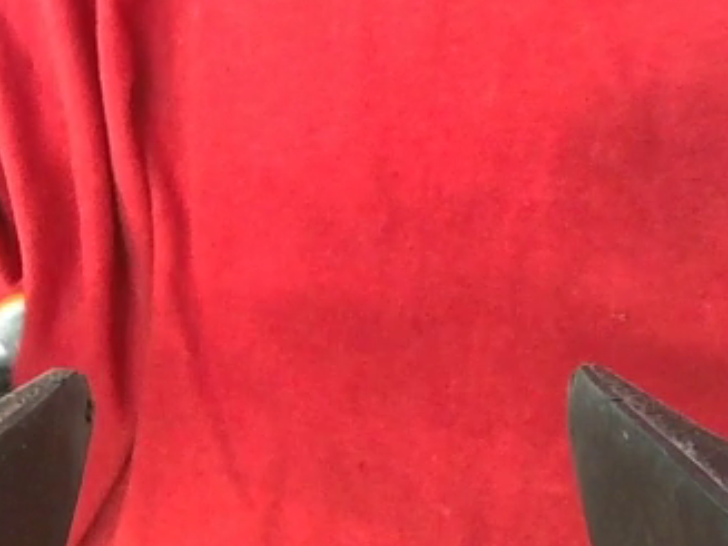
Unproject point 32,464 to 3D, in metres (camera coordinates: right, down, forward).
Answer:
(-0.047, 0.027, 0.124)

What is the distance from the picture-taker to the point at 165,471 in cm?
31.8

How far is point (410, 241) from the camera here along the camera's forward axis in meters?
0.247

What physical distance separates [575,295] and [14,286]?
0.745ft

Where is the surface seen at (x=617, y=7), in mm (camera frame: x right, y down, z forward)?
(60, -62, 206)

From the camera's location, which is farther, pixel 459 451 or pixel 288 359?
pixel 288 359

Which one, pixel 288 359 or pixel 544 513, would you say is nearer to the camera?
pixel 544 513

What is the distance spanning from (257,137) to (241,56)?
0.025 metres

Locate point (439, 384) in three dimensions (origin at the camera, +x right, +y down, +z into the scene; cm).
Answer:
(2.1, 3.2, 24.8)

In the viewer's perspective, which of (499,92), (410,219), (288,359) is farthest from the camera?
(288,359)

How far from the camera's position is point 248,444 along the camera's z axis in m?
0.294

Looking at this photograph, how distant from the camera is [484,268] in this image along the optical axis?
235 millimetres

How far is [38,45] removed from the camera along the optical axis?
12.83 inches

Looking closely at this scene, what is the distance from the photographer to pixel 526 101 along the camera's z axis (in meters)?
0.222

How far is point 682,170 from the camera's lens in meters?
0.203

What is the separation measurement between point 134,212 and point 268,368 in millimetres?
75

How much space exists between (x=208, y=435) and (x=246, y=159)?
0.320ft

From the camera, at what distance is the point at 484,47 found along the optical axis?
226mm

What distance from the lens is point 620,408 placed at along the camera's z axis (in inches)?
4.76

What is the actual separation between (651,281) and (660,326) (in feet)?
0.036

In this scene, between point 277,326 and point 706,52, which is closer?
point 706,52

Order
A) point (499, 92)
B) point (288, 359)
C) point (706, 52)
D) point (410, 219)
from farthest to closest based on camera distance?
point (288, 359), point (410, 219), point (499, 92), point (706, 52)

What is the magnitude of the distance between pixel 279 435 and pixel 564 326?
10.7cm
